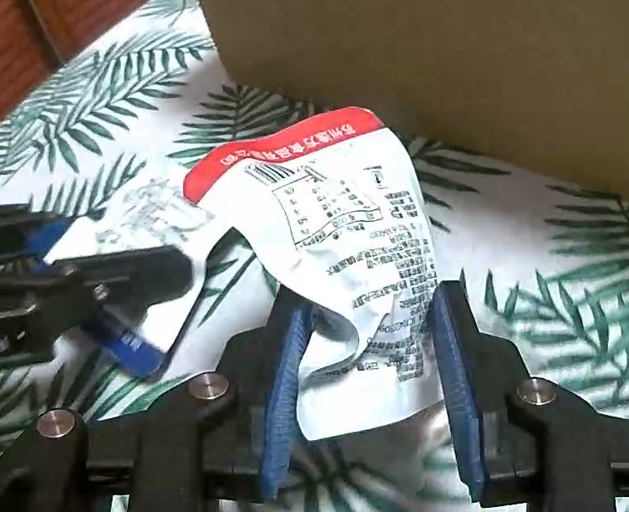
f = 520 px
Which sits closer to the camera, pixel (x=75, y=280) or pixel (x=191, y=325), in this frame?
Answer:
pixel (x=75, y=280)
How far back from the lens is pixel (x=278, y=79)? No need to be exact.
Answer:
about 268mm
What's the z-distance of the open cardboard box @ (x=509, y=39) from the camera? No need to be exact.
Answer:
about 157mm
